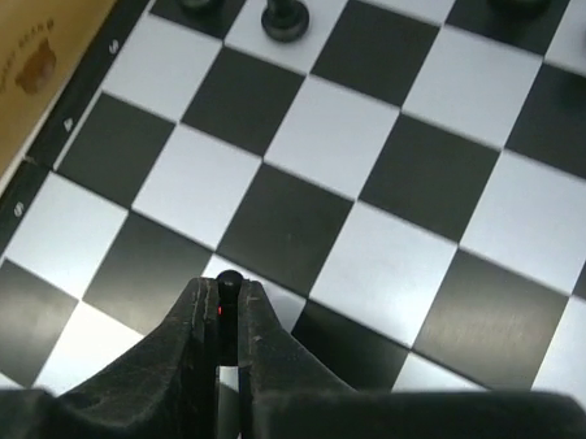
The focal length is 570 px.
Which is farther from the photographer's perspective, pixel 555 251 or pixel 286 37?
pixel 286 37

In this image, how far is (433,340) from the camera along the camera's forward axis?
158 millimetres

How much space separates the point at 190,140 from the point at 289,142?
3.2cm

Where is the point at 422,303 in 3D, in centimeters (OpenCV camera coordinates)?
(3.6, 2.3, 16.1)

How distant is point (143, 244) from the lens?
0.17 metres

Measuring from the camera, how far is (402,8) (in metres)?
0.18

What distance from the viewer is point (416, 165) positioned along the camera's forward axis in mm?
171

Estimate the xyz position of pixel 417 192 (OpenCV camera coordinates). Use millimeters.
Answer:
(36, -8, 169)

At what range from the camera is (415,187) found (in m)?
0.17

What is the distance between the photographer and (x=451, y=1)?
0.18 m

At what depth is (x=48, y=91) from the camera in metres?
0.20

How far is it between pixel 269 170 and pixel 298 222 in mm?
19

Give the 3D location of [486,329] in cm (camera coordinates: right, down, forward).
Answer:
(5.2, 3.0, 15.8)

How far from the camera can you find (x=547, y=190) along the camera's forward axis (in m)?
0.17

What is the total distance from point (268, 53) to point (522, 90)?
0.08 metres

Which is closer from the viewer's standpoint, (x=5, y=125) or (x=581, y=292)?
(x=581, y=292)

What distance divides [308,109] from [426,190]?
1.74 inches

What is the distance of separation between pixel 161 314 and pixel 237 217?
37 millimetres

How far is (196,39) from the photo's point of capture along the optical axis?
0.19 meters
